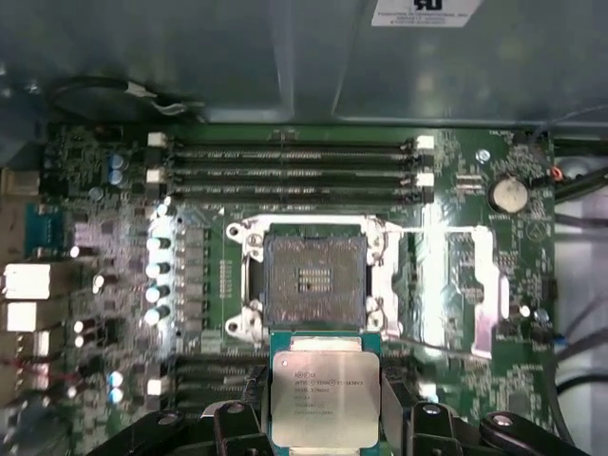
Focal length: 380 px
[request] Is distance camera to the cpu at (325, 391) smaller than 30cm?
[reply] yep
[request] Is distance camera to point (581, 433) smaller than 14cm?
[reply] nope
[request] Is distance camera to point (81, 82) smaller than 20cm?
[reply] yep
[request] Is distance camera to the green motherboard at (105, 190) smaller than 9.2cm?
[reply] nope
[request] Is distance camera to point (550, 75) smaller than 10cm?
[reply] nope
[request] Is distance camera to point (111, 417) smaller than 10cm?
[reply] nope
